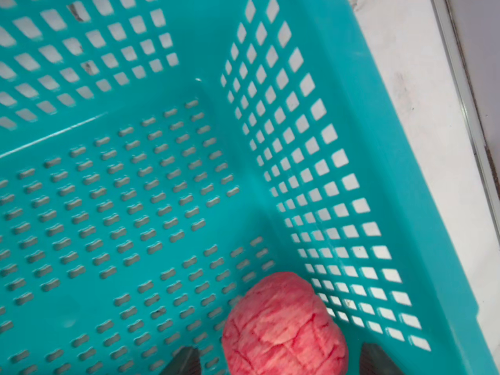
Would rotating the camera to the right push the teal basket near [354, 101] further from the centre of view?
A: no
B: yes
Answer:
A
If I push the teal basket near [354, 101] from its left side, will it move away from the centre or toward the centre of the photo?
A: away from the centre
B: toward the centre
Answer:
A
